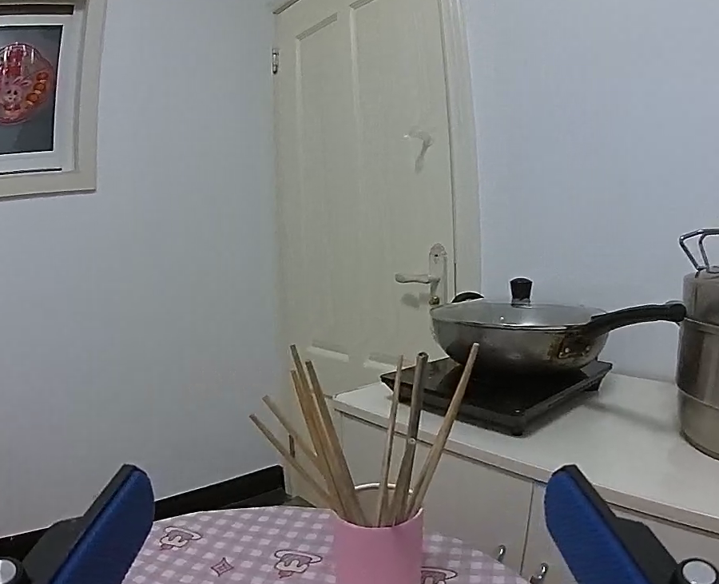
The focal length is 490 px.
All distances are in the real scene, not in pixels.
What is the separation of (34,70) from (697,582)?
1994mm

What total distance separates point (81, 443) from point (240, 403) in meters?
0.645

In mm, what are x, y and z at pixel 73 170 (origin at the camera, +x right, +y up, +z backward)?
(-959, 429, -1437)

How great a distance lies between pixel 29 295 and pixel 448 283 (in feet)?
4.292

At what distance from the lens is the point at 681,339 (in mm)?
579

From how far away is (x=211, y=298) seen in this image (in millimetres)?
1779

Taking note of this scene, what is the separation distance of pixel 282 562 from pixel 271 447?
1579 mm

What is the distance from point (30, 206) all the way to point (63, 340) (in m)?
0.467

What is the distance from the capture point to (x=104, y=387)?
1.528m

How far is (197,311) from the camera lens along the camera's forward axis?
174.8 centimetres

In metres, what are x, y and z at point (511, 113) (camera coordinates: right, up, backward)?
(0.351, 0.418, -1.057)

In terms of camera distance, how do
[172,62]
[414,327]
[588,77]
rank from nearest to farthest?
[588,77]
[414,327]
[172,62]

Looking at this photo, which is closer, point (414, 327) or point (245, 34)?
point (414, 327)

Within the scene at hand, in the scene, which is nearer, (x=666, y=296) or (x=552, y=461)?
(x=552, y=461)

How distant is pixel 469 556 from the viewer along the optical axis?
1.514 feet

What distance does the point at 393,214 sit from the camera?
1.383 meters

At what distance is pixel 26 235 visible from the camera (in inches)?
53.12

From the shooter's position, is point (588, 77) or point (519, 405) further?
point (588, 77)

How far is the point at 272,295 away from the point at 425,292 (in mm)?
808

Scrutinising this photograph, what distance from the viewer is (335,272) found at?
63.43 inches

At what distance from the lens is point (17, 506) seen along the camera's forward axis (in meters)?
1.298

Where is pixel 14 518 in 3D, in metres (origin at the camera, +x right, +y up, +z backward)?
(-1.213, -0.768, -1.287)

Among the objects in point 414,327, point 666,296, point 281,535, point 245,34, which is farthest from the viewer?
point 245,34
